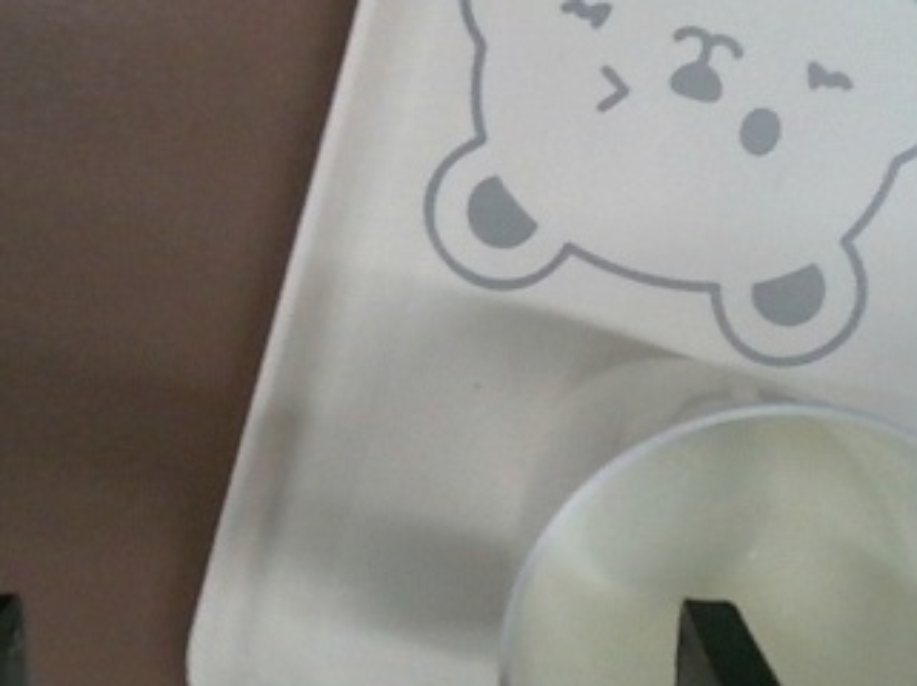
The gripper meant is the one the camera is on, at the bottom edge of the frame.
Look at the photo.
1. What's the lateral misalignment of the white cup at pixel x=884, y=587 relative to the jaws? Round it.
Right by 10 centimeters.
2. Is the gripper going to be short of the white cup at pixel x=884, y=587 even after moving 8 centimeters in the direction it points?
No.
